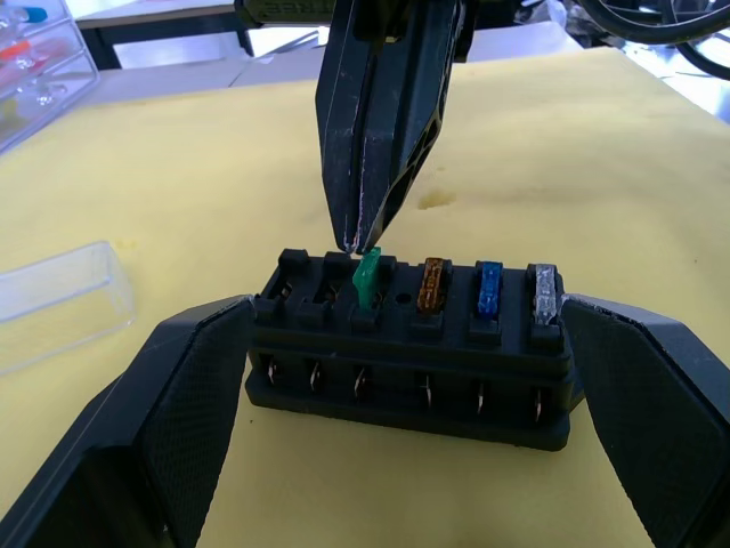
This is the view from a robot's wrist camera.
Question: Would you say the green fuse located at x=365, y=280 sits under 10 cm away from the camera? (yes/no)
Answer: No

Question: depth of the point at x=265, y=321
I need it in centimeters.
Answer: 13.1 cm

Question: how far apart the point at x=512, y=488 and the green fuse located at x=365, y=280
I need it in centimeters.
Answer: 6.8 cm

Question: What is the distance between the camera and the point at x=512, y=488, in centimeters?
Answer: 11.4 cm

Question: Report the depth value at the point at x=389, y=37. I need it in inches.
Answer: 4.5 in

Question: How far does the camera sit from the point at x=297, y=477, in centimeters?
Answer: 12.4 cm

